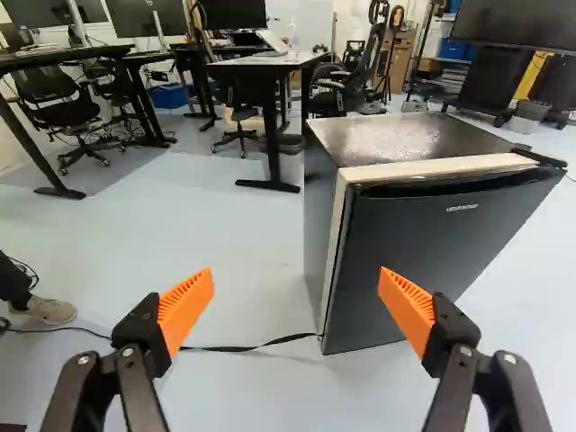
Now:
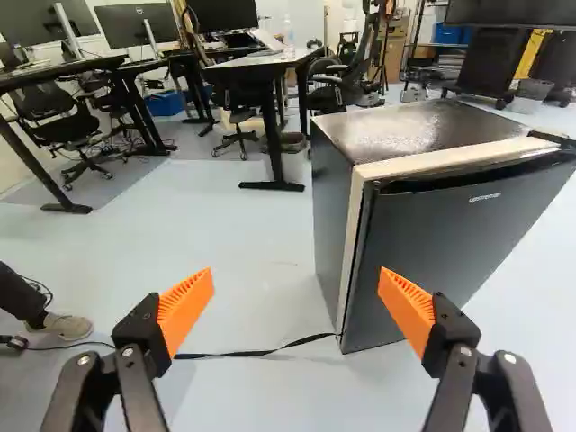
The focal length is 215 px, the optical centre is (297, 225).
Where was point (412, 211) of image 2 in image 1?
[393, 216]
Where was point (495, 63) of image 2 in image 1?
[496, 81]
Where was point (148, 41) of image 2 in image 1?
[156, 33]
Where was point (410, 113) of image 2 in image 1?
[403, 123]
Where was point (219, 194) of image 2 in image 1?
[215, 190]
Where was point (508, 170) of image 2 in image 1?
[488, 183]
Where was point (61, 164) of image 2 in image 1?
[58, 148]
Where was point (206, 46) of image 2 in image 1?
[213, 42]
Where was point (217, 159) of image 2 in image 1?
[216, 155]
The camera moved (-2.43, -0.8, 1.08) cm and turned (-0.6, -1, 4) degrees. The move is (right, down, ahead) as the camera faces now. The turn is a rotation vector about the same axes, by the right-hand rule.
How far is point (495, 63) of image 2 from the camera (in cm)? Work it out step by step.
Match in image 1: (496, 81)
Lens distortion: too large to triangulate
Depth ≈ 276.8 cm
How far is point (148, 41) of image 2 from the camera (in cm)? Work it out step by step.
Match in image 1: (156, 33)
Lens distortion: too large to triangulate
Depth ≈ 185.0 cm
